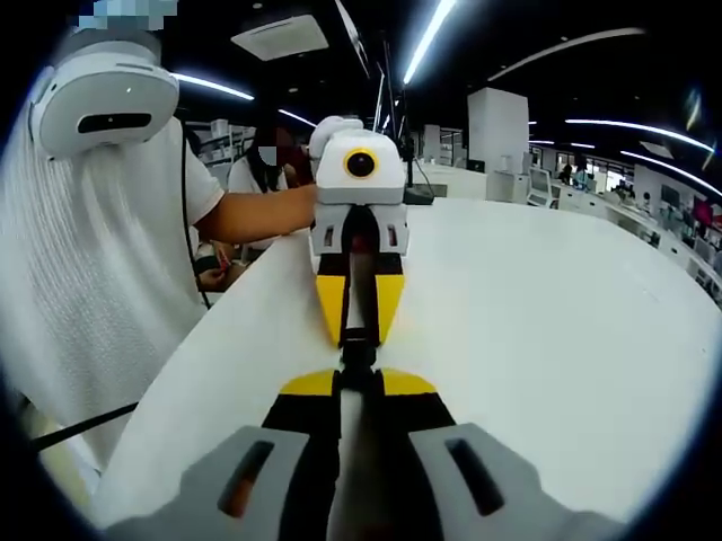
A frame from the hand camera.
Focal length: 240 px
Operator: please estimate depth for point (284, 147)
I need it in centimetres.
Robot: 105.4
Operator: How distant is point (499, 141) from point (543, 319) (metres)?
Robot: 4.796
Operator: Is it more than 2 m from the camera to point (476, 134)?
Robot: Yep.
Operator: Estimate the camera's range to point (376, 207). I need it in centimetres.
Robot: 20.0
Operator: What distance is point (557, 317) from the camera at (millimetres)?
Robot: 153
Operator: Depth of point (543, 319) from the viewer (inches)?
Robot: 6.1
